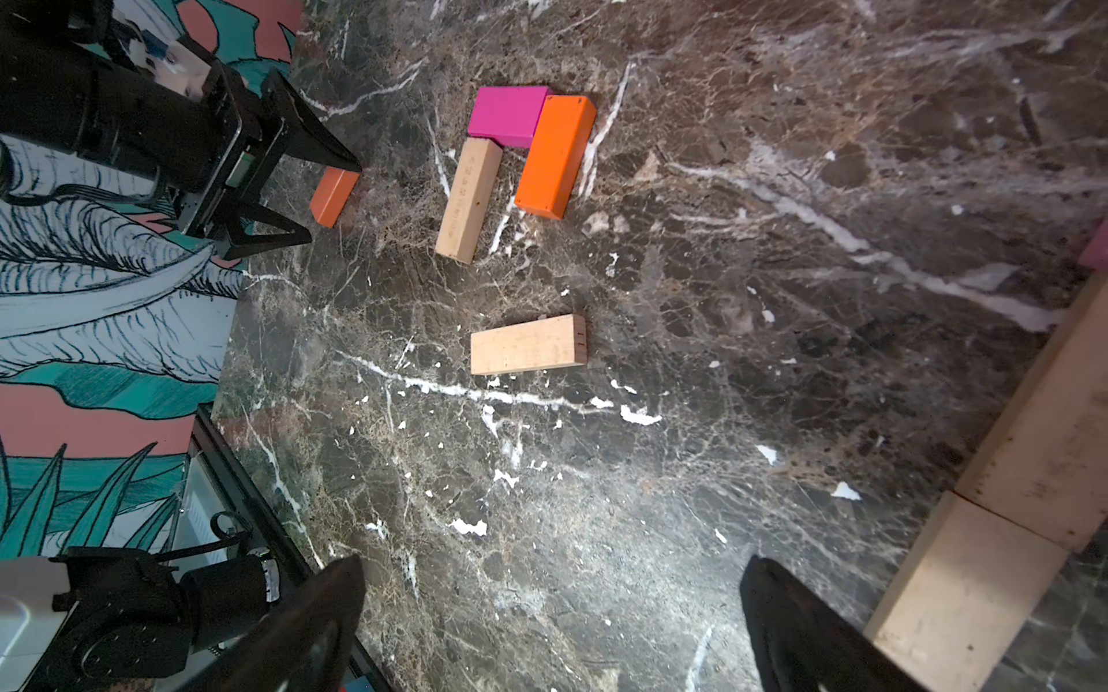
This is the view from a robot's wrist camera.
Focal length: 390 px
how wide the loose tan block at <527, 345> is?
Measured across, the loose tan block at <527, 345> comes to 2.6cm.
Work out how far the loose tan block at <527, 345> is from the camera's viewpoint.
The range from the camera to the loose tan block at <527, 345> is 22.1cm.
